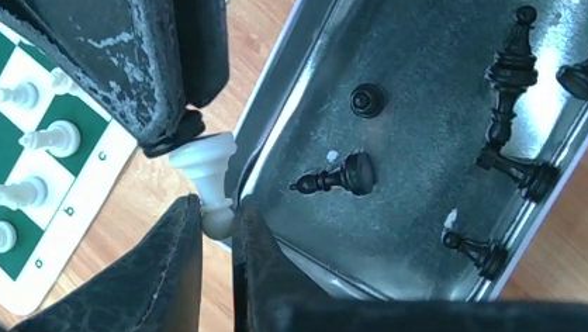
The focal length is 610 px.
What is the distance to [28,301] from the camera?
33.4 centimetres

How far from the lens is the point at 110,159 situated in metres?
0.313

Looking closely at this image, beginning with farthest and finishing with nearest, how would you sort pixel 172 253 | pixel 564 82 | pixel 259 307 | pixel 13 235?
pixel 13 235 → pixel 564 82 → pixel 172 253 → pixel 259 307

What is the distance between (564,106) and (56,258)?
0.263 m

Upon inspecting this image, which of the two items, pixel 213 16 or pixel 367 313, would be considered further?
pixel 213 16

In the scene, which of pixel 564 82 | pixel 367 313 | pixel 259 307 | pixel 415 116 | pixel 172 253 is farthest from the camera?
pixel 415 116

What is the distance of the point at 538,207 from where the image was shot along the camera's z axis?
0.240 meters

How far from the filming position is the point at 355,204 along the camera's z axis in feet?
0.921

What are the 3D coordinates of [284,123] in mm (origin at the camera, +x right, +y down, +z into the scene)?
(-5, -20, 286)

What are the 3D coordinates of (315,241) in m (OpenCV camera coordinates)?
(0.009, 0.035, 0.287)

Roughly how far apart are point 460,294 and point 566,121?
0.279 feet

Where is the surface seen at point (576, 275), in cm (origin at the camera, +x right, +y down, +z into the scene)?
(11.6, 4.5, 26.1)

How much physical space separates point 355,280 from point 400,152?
2.46 inches

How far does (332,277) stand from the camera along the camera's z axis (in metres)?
0.283

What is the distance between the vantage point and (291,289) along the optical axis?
0.091 metres

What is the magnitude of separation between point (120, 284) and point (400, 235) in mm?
199

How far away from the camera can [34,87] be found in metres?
0.321

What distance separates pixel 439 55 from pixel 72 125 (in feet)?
0.622

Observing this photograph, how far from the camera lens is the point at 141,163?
31.0 centimetres

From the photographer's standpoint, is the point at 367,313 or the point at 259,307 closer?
the point at 367,313

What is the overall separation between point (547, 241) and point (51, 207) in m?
0.248

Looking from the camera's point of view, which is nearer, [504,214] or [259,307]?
[259,307]

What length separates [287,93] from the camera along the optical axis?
282 millimetres
